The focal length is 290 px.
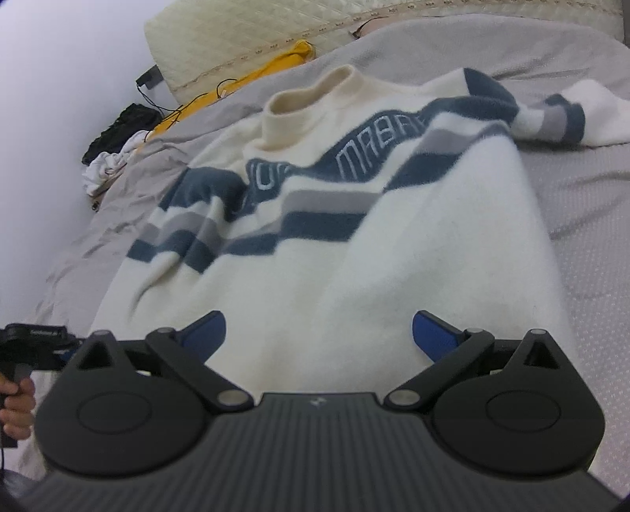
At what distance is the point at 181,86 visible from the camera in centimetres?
86.3

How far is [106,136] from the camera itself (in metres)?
0.95

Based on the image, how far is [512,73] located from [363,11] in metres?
0.47

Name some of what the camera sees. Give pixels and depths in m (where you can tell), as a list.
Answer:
- cream sweater (354, 275)
- grey bed sheet (582, 189)
- white cloth (106, 166): 0.888 m
- cream quilted headboard (244, 35): 0.709 m
- yellow cloth (275, 66)

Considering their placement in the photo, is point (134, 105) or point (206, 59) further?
point (134, 105)

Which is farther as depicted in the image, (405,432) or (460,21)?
(460,21)

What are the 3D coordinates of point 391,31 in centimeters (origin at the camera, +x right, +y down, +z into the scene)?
(13.9, -43.4, 45.5)

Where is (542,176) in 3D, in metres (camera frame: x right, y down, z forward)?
(0.206, -0.068, 0.211)

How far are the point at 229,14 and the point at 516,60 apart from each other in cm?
80.2

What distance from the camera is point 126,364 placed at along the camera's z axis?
0.208 feet

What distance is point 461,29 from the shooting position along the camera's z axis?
1.304ft

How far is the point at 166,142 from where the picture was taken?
603 millimetres

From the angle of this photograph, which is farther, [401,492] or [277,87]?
[277,87]

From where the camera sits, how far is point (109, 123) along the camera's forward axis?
1074 mm

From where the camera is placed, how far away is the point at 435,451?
42 mm

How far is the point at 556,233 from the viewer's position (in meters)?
0.17

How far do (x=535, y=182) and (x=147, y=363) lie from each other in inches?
11.78

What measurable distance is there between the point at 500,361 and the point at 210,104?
72.0 cm
